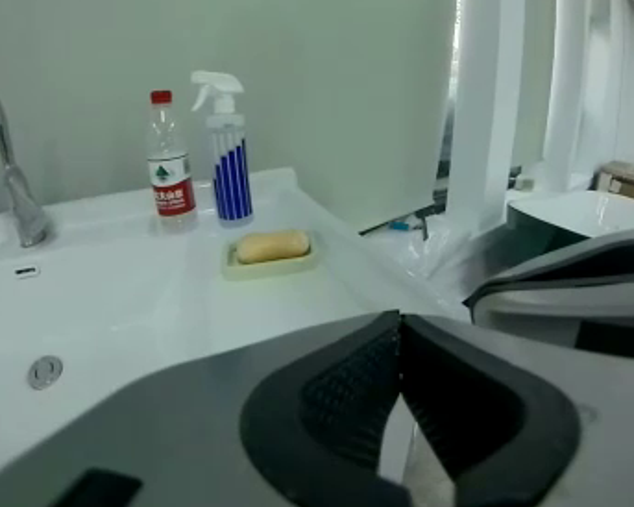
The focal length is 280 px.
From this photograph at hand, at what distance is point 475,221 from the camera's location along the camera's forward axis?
102.4cm

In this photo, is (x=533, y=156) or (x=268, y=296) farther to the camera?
(x=533, y=156)

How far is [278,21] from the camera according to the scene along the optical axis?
56.7 centimetres

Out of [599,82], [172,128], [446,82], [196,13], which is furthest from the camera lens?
[599,82]

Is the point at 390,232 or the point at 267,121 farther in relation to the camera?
the point at 390,232

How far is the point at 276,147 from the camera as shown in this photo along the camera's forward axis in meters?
0.745

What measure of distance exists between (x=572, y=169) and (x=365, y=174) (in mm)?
1435

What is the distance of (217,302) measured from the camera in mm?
329

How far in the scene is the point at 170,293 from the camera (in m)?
0.363

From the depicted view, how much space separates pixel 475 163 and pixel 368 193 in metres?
0.452

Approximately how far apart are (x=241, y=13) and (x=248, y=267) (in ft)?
2.010

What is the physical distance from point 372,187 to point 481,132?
1.567 feet

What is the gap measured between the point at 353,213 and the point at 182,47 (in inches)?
28.36

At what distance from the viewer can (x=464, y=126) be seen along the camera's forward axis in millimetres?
903

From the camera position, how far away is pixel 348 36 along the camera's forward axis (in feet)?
2.116

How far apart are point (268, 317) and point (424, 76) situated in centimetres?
96.4

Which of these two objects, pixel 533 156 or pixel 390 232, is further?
pixel 533 156

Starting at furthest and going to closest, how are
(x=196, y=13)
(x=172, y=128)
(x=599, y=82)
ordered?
(x=599, y=82)
(x=196, y=13)
(x=172, y=128)

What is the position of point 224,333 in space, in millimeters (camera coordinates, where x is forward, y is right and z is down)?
(286, -90, 79)

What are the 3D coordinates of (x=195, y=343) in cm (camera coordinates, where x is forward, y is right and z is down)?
(28.7, -12.1, 9.0)

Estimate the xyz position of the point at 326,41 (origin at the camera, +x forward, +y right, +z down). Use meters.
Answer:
(0.636, -0.004, -0.575)

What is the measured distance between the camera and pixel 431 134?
970 millimetres

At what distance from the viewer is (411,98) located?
33.20 inches
